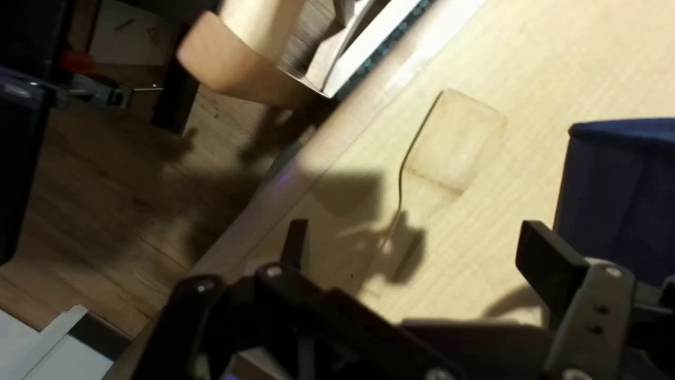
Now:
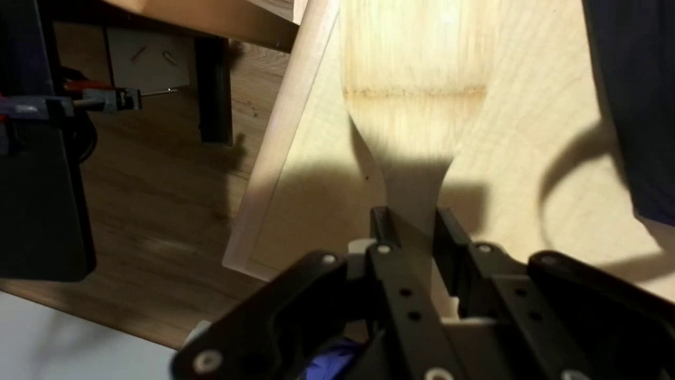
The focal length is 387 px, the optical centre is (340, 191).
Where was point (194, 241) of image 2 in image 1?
[101, 220]
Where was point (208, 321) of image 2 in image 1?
[84, 307]
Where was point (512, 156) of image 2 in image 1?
[468, 286]
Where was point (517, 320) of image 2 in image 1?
on the gripper
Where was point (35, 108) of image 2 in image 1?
[27, 94]
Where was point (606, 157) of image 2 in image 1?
[536, 309]
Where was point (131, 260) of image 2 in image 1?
hidden
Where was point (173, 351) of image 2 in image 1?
[29, 329]
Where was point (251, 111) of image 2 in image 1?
[213, 110]
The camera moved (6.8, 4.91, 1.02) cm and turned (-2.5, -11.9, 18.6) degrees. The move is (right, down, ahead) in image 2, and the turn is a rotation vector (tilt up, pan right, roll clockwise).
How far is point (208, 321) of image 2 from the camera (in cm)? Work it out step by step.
In image 1: (84, 307)
Lens distortion: small
Without the rotation = (84, 307) rotated by (2.5, 11.9, -18.6) degrees = (229, 334)
Parallax in x = 229 - 208 = 21 px
Pixels from centre = 229 - 340 = -111 px
Depth = (focal length × move right - pixels from centre × move ahead) / parallax = (387 × 6.8 - (-111) × 1.02) / 21 = (2631.6 - (-113.22)) / 21 = 2744.82 / 21 = 130.7 cm
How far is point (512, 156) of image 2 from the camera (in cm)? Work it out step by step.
In image 1: (468, 286)
Lens distortion: small
Without the rotation = (468, 286) rotated by (2.5, 11.9, -18.6) degrees = (587, 214)
Parallax in x = 587 - 512 = 75 px
Pixels from centre = 587 - 340 = 247 px
Depth = (focal length × move right - pixels from centre × move ahead) / parallax = (387 × 6.8 - 247 × 1.02) / 75 = (2631.6 - 251.94) / 75 = 2379.66 / 75 = 31.7 cm
